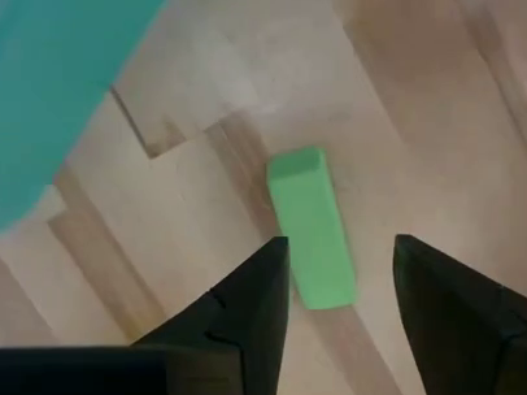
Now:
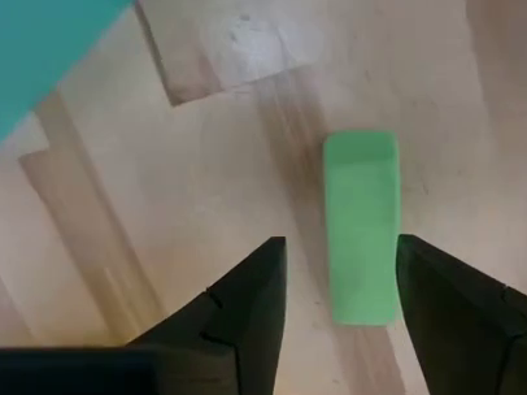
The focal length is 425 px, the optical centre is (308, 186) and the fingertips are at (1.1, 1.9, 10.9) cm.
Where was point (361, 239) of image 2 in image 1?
[310, 236]
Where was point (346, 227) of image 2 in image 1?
[298, 230]
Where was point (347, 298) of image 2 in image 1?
[311, 287]
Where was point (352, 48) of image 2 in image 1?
[273, 88]
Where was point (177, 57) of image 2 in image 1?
[147, 121]
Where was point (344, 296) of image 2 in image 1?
[309, 286]
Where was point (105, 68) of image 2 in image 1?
[98, 139]
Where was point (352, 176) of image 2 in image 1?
[293, 186]
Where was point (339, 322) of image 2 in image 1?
[310, 308]
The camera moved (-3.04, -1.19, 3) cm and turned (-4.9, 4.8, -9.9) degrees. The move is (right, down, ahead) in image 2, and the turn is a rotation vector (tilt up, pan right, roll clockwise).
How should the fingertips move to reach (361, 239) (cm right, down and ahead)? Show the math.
Match in image 1: (310, 236)
Lens distortion: small
Without the rotation = (310, 236) rotated by (4.9, -4.8, 9.9) degrees = (269, 196)
Shift in x = 269 - 361 = -92 px
Pixels from centre = 269 - 308 = -39 px
Depth = (focal length * move right - pixels from centre * move ahead) / shift = (425 * (-3.04) - (-39) * 3) / (-92) = (-1292 - (-117)) / (-92) = -1175 / (-92) = 12.8 cm
Right of the camera = (x - centre x) * depth / focal length = (361 - 308) * 12.8 / 425 = 1.6 cm
Down from the camera = (y - centre y) * depth / focal length = (239 - 186) * 12.8 / 425 = 1.6 cm
Offset = (right, down, depth) - fingertips = (1.6, 1.6, 12.8) - (1.1, 1.9, 10.9) = (0.5, -0.3, 1.9) cm
If I closed now, would that point be between the fingertips? no
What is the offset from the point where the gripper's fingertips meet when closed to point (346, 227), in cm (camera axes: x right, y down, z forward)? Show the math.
Match in image 1: (298, 230)
Lens distortion: small
Without the rotation = (298, 230) rotated by (4.9, -4.8, 9.9) degrees = (258, 188)
Shift in x = 258 - 346 = -88 px
Pixels from centre = 258 - 308 = -50 px
Depth = (focal length * move right - pixels from centre * move ahead) / shift = (425 * (-3.04) - (-50) * 3) / (-88) = (-1292 - (-150)) / (-88) = -1142 / (-88) = 13.0 cm
Right of the camera = (x - centre x) * depth / focal length = (346 - 308) * 13.0 / 425 = 1.2 cm
Down from the camera = (y - centre y) * depth / focal length = (227 - 186) * 13.0 / 425 = 1.3 cm
Offset = (right, down, depth) - fingertips = (1.2, 1.3, 13.0) - (1.1, 1.9, 10.9) = (0.1, -0.6, 2.1) cm
If I closed now, would that point be between the fingertips? no
